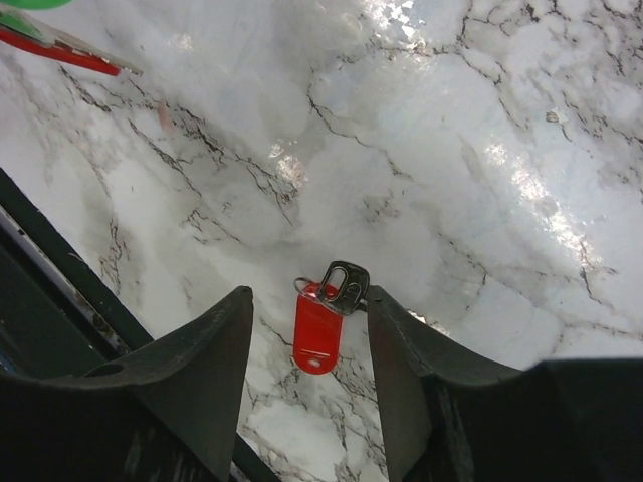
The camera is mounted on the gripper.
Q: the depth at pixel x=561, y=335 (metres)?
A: approximately 0.169 metres
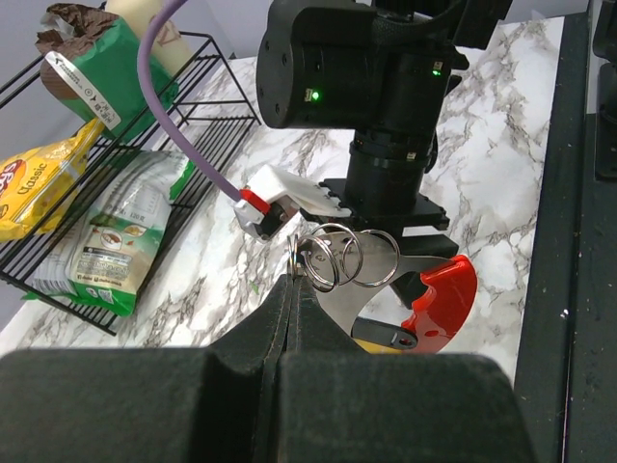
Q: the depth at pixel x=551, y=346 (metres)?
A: approximately 0.323 metres
